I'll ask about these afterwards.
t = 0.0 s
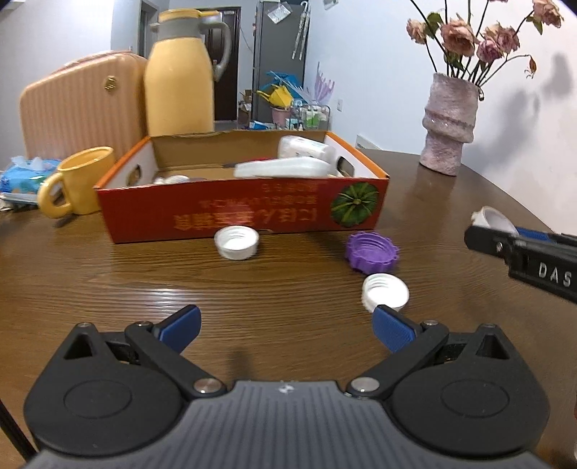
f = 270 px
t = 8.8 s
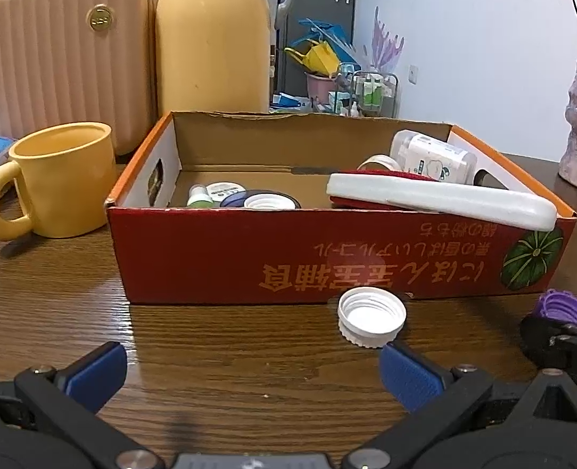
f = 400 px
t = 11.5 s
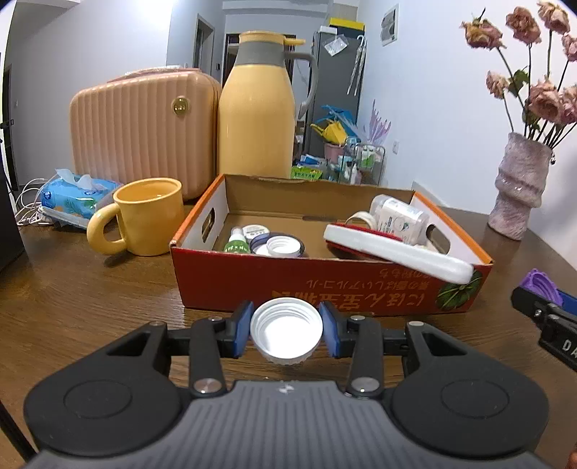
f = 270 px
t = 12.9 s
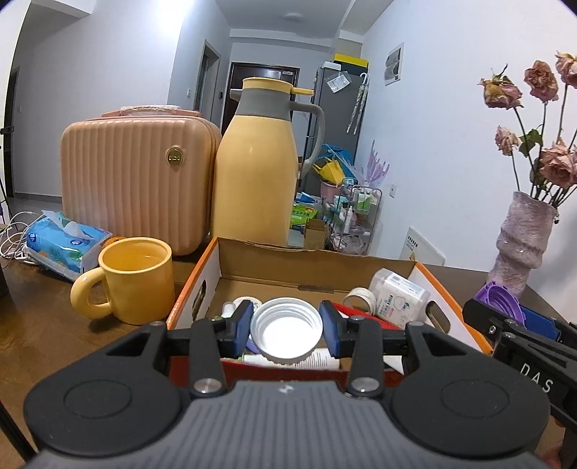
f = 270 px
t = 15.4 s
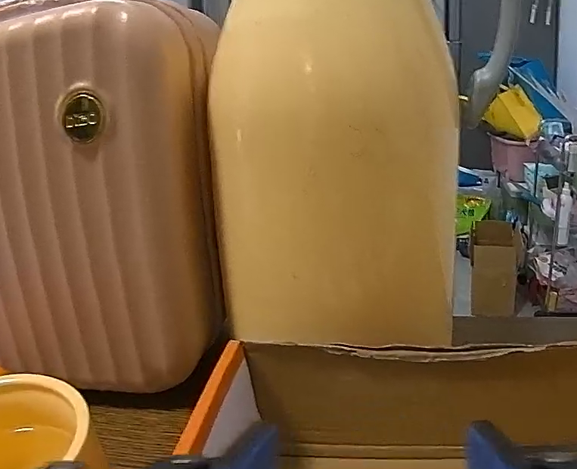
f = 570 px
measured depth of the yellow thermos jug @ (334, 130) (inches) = 10
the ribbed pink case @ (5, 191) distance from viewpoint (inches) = 11
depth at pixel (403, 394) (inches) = 10
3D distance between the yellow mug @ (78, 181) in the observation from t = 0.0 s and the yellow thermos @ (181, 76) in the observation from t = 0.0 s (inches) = 10
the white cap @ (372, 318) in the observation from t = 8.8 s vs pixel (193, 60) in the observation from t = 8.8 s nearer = white cap @ (372, 318) in the observation from t = 8.8 s
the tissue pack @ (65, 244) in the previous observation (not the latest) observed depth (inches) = 12
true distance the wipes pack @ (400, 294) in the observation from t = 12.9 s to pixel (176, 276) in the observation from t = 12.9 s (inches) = 13
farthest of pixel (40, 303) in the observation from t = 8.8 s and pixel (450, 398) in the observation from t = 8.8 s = pixel (40, 303) in the observation from t = 8.8 s
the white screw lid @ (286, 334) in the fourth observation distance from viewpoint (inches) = 5
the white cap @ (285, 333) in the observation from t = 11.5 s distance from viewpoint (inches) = 5
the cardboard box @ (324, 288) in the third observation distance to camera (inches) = 9
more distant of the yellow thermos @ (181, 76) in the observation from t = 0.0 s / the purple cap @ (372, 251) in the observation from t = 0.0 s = yellow thermos
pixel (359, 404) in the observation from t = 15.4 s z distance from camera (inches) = 10
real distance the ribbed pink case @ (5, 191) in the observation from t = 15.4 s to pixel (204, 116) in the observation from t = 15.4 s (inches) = 5
